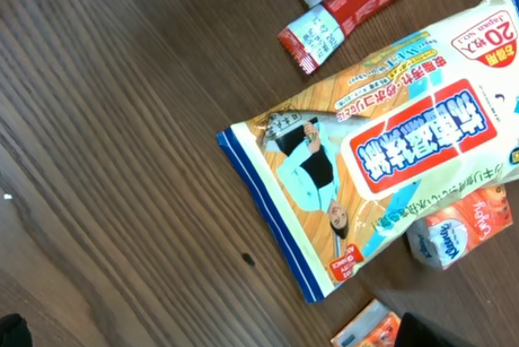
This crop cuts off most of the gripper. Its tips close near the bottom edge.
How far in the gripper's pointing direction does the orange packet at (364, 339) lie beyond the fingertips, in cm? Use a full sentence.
Along where the gripper points, the separation between its tips and the orange packet at (364, 339) is 13.6 cm.
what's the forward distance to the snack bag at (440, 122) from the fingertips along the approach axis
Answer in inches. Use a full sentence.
Ignoring sideways offset, the snack bag at (440, 122) is ahead of the fingertips along the gripper's axis by 6.3 in.
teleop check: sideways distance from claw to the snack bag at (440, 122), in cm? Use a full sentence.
With respect to the gripper tips, the lateral displacement of the snack bag at (440, 122) is 14.5 cm to the right.
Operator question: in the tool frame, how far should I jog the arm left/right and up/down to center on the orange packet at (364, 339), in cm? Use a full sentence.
In the tool frame, pointing the fingers straight at the orange packet at (364, 339) calls for a shift of 11.7 cm to the right and 14.5 cm down.
